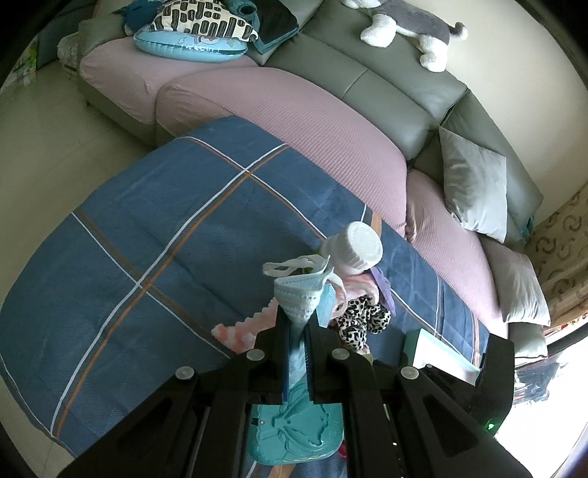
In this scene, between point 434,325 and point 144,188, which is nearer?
point 144,188

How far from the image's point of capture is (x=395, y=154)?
0.705m

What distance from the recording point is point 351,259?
8.52 inches

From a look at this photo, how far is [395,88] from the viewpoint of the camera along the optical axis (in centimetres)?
68.4

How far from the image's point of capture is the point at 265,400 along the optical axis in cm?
6.5

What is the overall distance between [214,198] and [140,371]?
21.5 centimetres

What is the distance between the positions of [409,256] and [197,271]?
15.05 inches

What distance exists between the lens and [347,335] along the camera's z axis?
0.760ft

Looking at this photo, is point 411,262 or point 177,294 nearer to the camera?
point 177,294

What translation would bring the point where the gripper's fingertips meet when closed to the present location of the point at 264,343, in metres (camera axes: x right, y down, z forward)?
(-0.011, 0.003, -0.043)

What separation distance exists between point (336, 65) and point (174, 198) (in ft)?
2.889

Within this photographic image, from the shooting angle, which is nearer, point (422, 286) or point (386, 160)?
point (422, 286)

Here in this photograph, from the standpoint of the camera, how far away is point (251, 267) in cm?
25.4

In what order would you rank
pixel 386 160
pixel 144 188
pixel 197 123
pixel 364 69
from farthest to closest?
pixel 364 69 → pixel 386 160 → pixel 197 123 → pixel 144 188

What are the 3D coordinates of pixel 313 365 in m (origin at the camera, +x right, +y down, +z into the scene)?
(0.007, 0.041, 0.075)

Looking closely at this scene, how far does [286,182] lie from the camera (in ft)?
1.120

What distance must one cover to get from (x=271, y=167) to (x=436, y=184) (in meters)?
0.774

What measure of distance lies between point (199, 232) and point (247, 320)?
0.363ft

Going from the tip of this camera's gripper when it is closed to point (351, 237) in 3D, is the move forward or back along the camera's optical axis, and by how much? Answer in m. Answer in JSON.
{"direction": "forward", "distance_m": 0.085}

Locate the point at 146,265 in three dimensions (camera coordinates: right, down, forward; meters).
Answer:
(-0.152, 0.013, 0.198)

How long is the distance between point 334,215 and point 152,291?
0.933 ft

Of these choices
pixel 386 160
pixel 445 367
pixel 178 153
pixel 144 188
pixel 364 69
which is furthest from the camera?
pixel 364 69

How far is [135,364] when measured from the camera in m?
0.153

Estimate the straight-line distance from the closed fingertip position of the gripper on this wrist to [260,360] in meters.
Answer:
0.058

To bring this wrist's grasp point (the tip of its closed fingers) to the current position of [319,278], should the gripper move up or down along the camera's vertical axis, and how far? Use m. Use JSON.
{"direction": "up", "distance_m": 0.021}

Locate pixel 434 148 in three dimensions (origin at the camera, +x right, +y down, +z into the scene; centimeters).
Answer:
(60.5, -44.5, 74.5)

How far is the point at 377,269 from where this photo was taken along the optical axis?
24.4cm
